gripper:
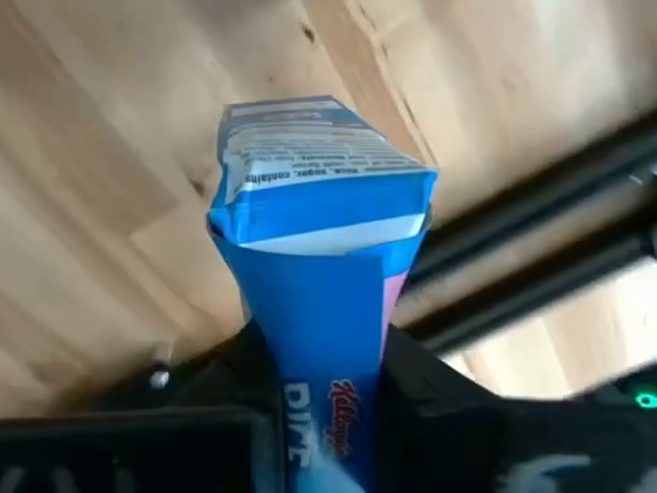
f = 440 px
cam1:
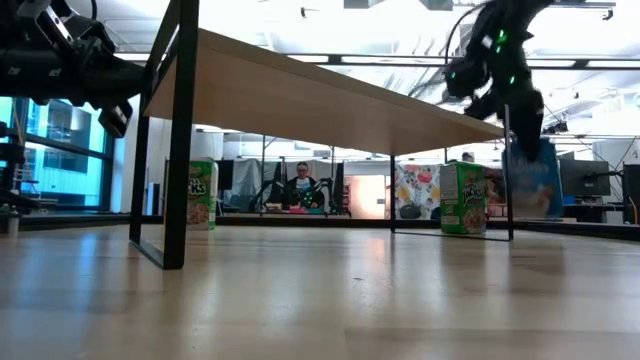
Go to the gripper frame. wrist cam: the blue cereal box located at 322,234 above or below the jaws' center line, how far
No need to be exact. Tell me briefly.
Around 34 millimetres up, I think.
